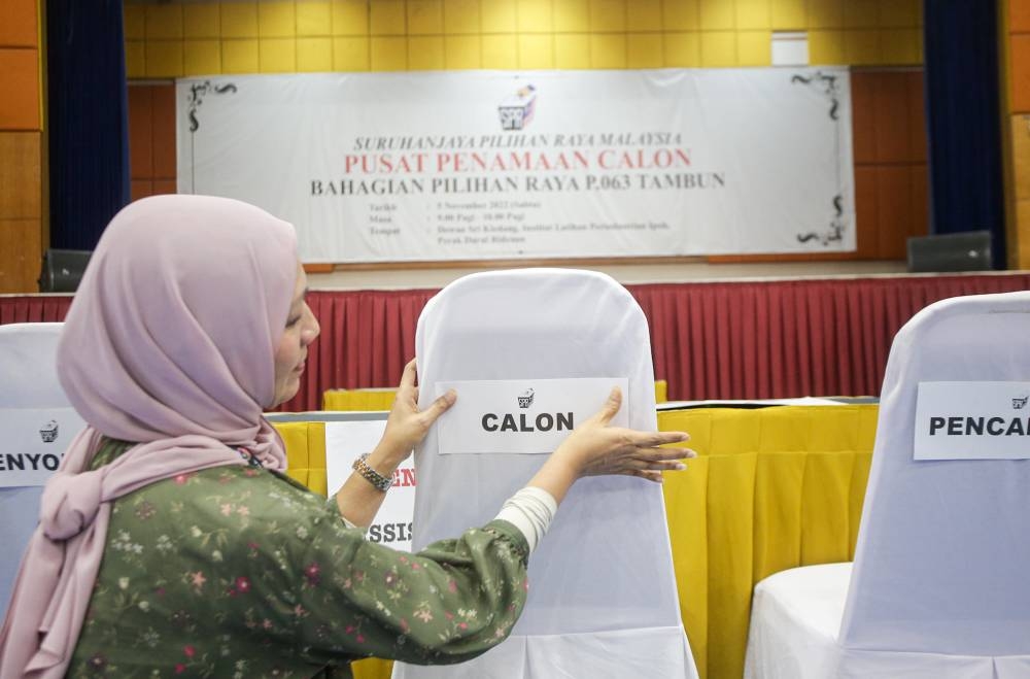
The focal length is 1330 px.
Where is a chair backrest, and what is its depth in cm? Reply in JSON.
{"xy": [598, 510], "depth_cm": 221.5}
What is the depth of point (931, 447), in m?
2.17
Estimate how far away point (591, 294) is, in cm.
216.7
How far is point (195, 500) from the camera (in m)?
1.73
